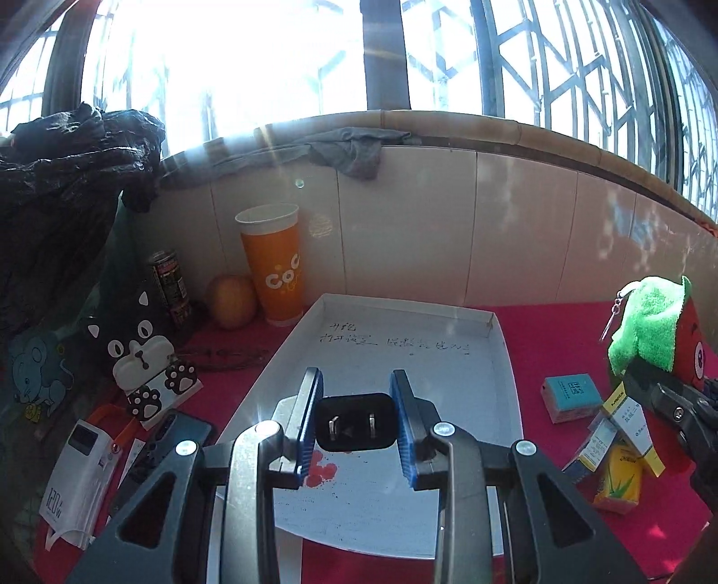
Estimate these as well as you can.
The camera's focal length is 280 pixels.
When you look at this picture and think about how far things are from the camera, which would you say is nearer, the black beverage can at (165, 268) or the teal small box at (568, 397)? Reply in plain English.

The teal small box.

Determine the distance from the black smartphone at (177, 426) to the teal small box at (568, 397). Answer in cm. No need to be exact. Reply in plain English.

They're about 43cm apart.

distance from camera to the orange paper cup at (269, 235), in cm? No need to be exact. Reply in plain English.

That's 32cm.

